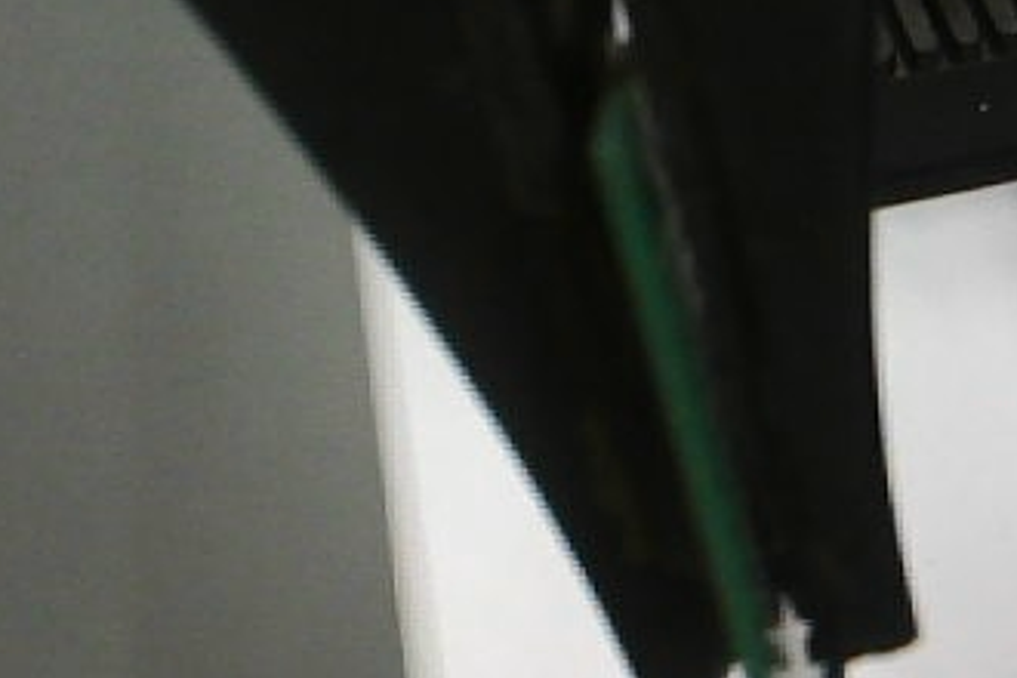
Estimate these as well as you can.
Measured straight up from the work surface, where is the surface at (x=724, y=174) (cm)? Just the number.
21.8
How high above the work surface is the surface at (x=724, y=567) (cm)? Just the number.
20.1
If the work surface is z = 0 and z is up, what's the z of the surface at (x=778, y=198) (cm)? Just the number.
21.7
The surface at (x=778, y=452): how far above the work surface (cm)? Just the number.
20.4
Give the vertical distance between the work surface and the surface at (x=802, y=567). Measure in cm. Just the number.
19.8
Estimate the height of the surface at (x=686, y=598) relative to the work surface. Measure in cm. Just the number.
19.7
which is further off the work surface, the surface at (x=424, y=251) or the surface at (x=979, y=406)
surface at (x=424, y=251)
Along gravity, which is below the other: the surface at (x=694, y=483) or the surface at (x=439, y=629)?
surface at (x=439, y=629)
